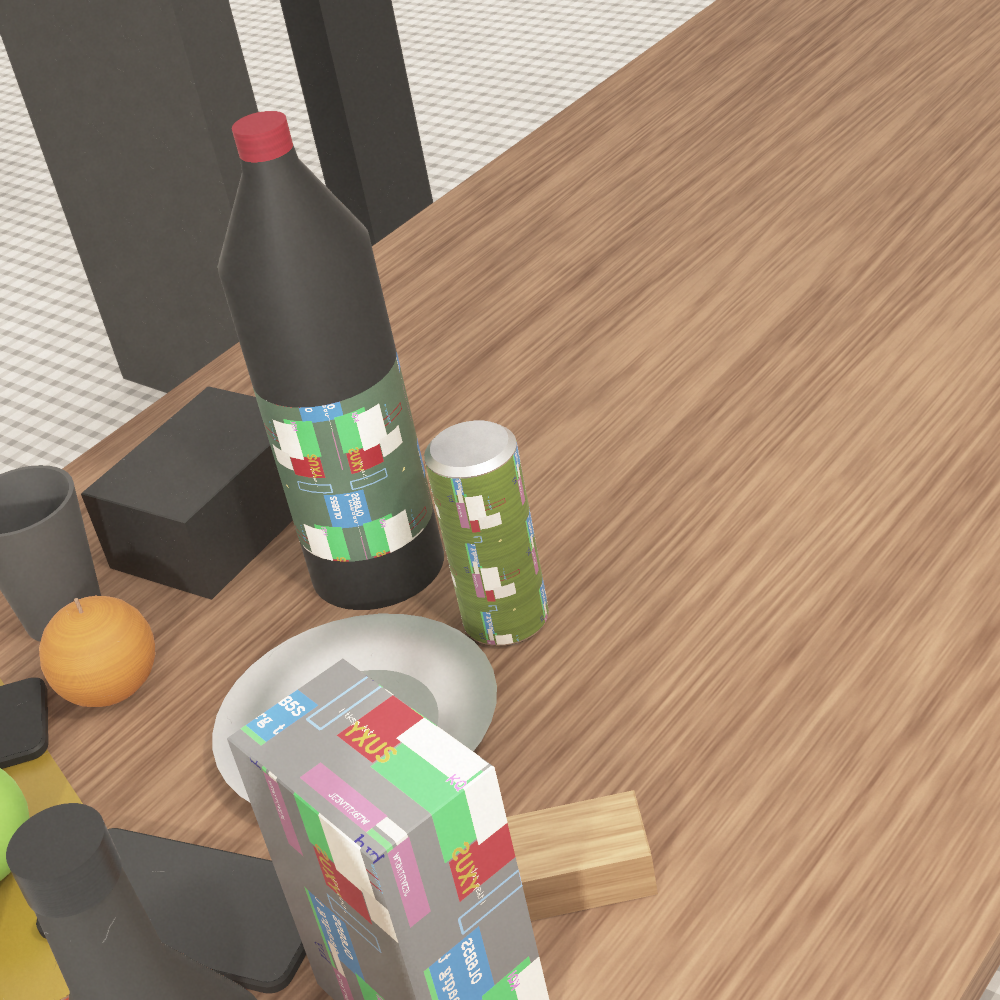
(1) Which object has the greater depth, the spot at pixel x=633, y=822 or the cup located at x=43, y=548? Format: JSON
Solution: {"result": "cup located at x=43, y=548"}
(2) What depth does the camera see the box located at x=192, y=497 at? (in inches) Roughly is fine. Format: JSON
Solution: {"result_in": 41}
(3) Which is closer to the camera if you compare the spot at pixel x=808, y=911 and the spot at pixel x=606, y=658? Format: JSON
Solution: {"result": "spot at pixel x=808, y=911"}
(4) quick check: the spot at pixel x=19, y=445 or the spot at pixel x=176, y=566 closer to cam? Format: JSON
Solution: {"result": "spot at pixel x=176, y=566"}
